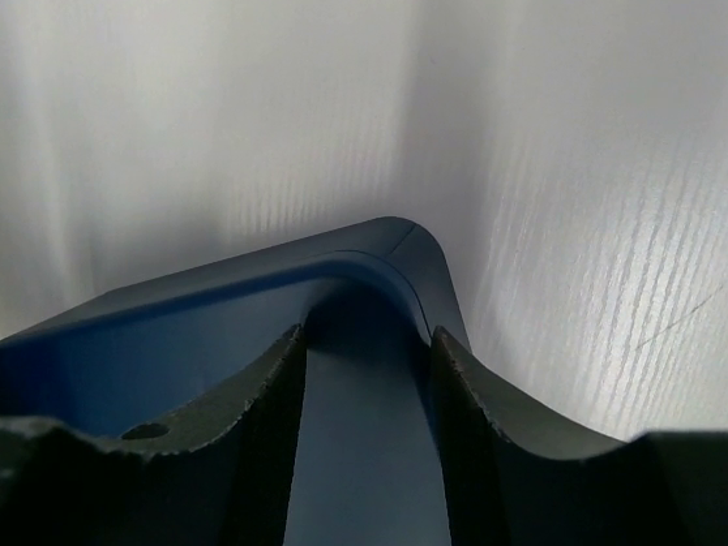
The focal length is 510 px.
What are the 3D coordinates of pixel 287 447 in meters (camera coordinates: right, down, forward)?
(-0.016, 0.037, 0.109)

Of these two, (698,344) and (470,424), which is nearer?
(470,424)

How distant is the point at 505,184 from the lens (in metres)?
0.178

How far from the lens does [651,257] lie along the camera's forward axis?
0.172 meters

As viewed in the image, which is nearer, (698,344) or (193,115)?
(698,344)

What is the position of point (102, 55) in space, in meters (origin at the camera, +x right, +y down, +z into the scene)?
(-0.105, -0.087, 0.206)

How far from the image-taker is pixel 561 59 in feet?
0.528

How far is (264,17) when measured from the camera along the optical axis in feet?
0.601

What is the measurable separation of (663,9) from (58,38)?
0.732 ft

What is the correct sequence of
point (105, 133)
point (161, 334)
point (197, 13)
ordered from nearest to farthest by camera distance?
point (161, 334) < point (197, 13) < point (105, 133)

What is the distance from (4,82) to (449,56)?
7.57 inches

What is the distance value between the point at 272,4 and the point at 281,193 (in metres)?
0.068

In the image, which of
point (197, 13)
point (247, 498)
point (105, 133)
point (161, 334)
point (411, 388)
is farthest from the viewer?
point (105, 133)

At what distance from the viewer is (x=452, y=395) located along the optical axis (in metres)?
0.103

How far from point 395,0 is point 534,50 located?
1.91 inches

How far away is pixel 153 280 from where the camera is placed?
0.738 feet

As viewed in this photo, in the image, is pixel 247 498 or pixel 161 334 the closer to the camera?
pixel 247 498

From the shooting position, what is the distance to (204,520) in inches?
2.37

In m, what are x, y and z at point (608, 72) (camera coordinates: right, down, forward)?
(0.077, -0.063, 0.158)

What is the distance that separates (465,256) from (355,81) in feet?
0.245

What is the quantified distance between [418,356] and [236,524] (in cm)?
7.7

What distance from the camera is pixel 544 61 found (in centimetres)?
16.3

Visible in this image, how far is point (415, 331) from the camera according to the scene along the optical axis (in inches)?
5.41
